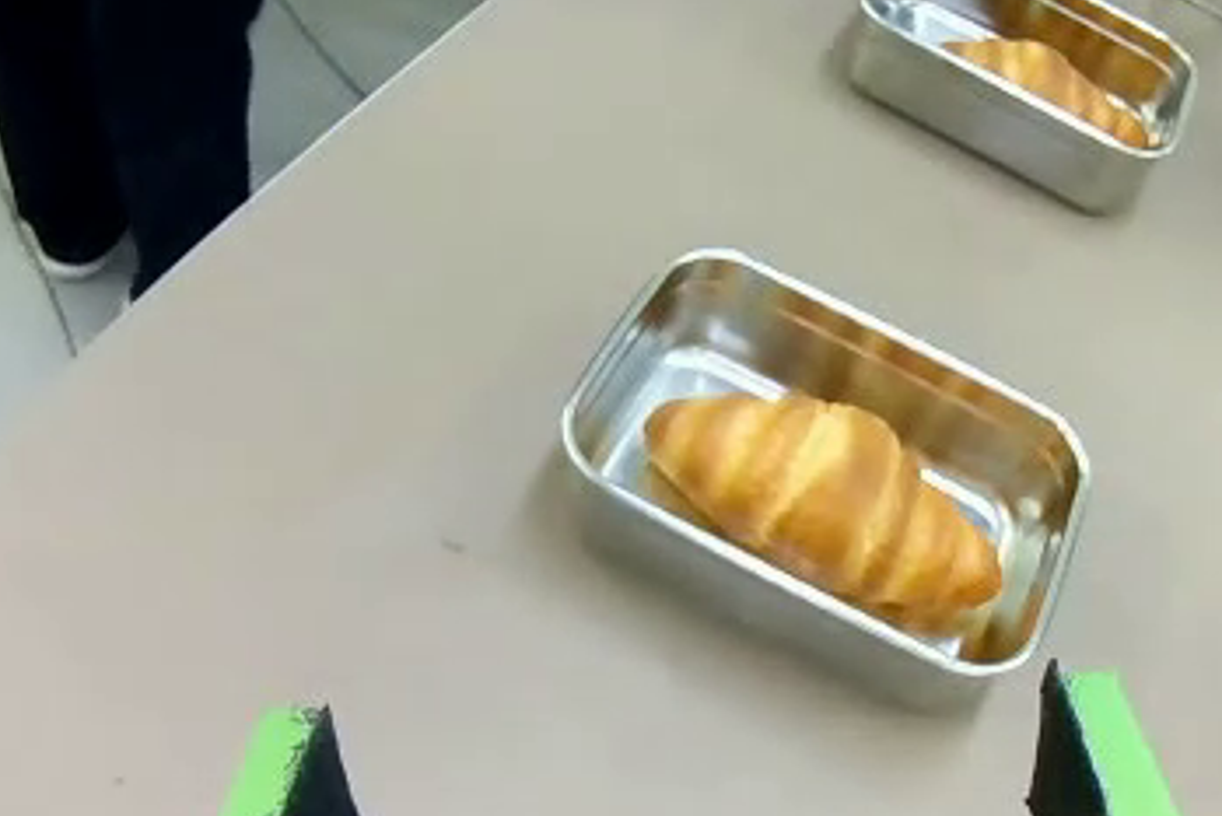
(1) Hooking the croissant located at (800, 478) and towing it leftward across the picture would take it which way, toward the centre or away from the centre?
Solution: Toward the centre.
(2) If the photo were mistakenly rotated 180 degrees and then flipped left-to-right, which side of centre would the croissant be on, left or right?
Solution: Right.
